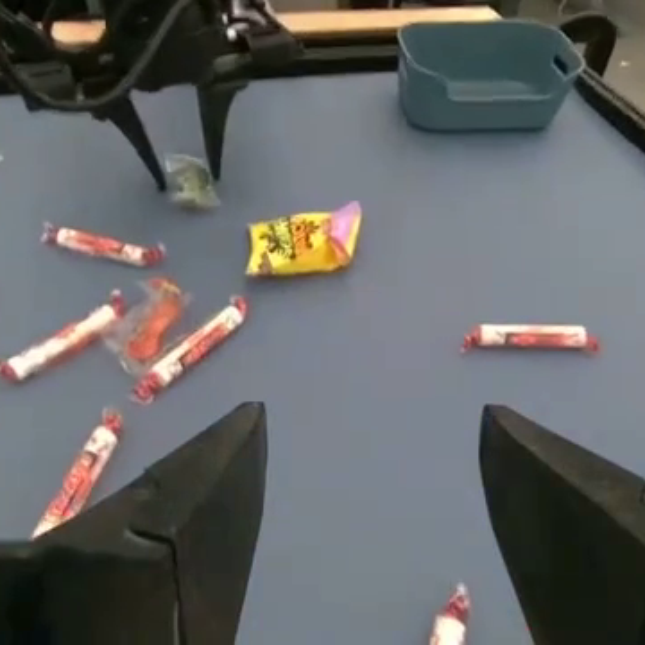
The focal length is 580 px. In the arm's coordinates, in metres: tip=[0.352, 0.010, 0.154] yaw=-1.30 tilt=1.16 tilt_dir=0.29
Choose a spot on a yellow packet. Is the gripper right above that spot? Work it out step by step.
Yellow packet: at (303, 242)
Going straight down, the gripper lands: below the image
Error right in the image ≈ -0.028 m
Error up in the image ≈ 0.238 m
Image right, in the arm's axes = (cos(yaw), sin(yaw)) = (cos(-1.30), sin(-1.30)) = (0.267, -0.964)
Image up, in the arm's axes = (-sin(yaw), cos(yaw)) = (0.964, 0.267)
Move = error right * image right + error up * image up = -0.028 * (0.267, -0.964) + 0.238 * (0.964, 0.267) = (0.222, 0.091) m
Target = tip + move = (0.352, 0.010) + (0.222, 0.091) = (0.574, 0.101) m
Distance to move = sqrt(0.222^2 + 0.091^2) = 0.240 m
Lined up (within 0.02 m)? 0.240 >= 0.02, so no
